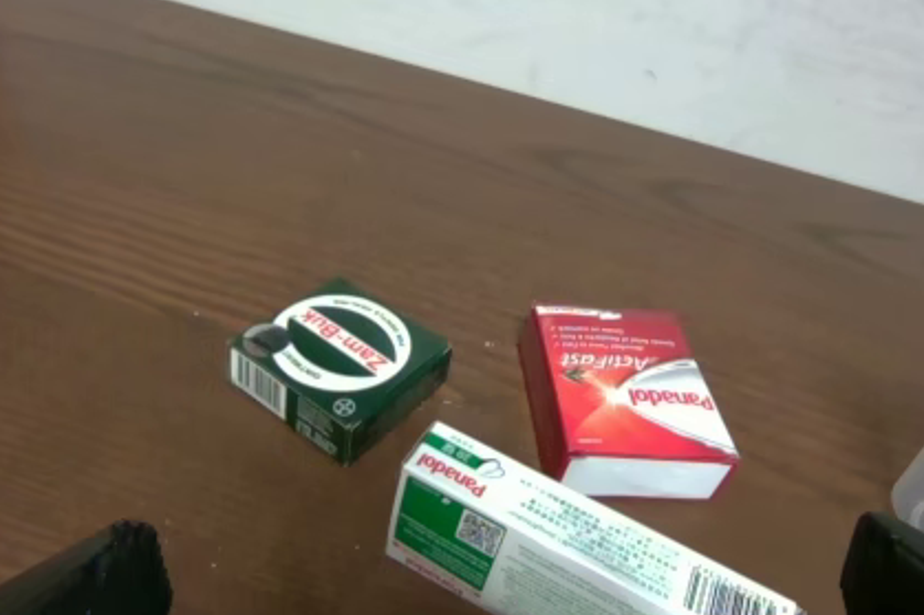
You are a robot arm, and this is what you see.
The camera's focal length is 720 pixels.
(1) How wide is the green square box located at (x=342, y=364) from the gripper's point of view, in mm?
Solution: 65
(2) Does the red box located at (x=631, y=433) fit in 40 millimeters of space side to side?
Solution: No.
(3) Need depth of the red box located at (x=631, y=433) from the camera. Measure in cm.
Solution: 27.7
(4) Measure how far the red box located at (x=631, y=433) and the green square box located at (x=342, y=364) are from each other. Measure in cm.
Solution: 11.5
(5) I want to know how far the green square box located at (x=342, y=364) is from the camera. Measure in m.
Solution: 0.280
